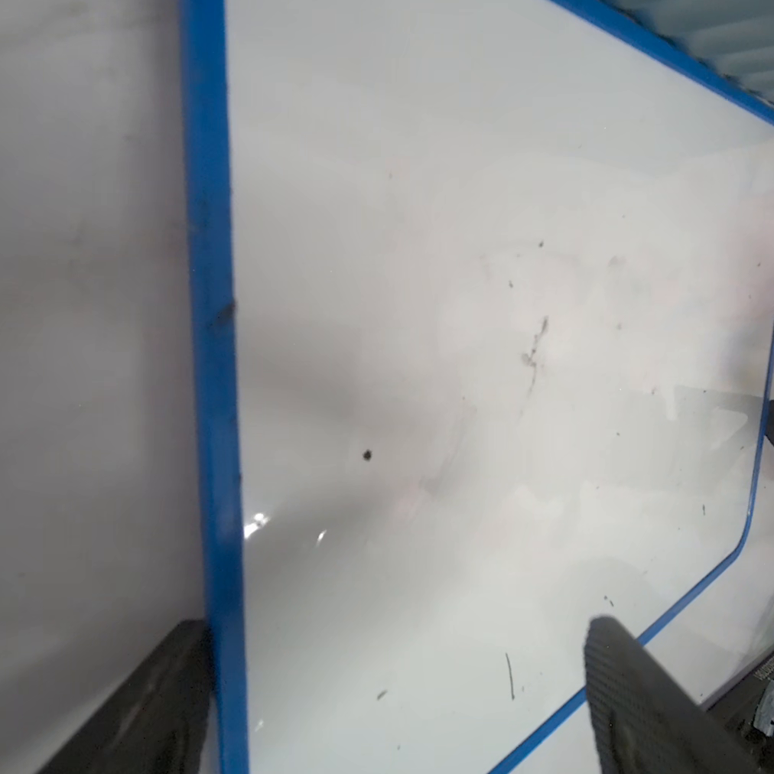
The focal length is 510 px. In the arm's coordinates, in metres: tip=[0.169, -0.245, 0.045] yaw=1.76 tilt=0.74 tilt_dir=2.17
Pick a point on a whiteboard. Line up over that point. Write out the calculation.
Whiteboard: pixel (469, 307)
Going straight down, the gripper lands at: (317, 570)
Offset right in the picture ≈ 0.044 m
Offset up in the picture ≈ 0.054 m
Picture right, in the arm's axes = (cos(yaw), sin(yaw)) = (cos(1.76), sin(1.76)) = (-0.188, 0.982)
Picture up, in the arm's axes = (-sin(yaw), cos(yaw)) = (-0.982, -0.188)
Move = offset right × picture right + offset up × picture up = 0.044 × (-0.188, 0.982) + 0.054 × (-0.982, -0.188) = (-0.061, 0.033) m
Goal = tip + move = (0.169, -0.245) + (-0.061, 0.033) = (0.108, -0.212) m
Distance to move = √((-0.061)² + 0.033²) = 0.069 m
Lined up before moving (within 0.02 m)? 0.069 ≥ 0.02, so no
